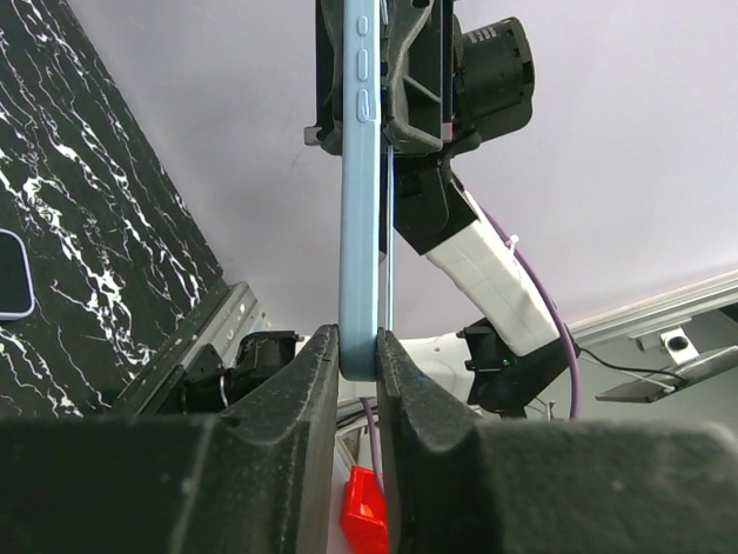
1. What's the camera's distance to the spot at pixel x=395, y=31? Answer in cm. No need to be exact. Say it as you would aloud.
nineteen centimetres
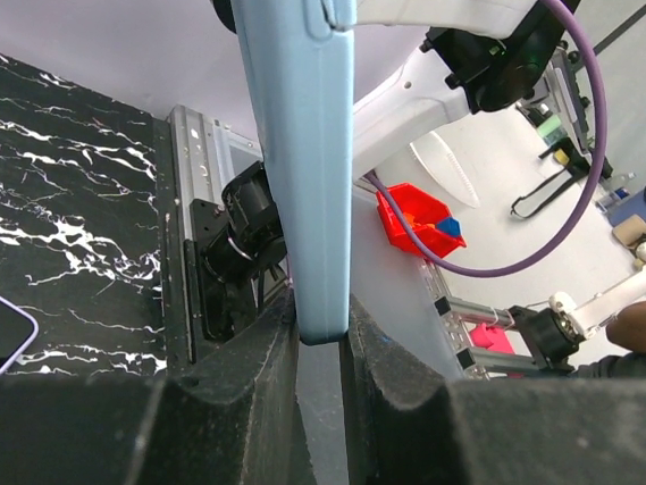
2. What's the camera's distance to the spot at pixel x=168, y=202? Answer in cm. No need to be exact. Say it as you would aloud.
fifty-five centimetres
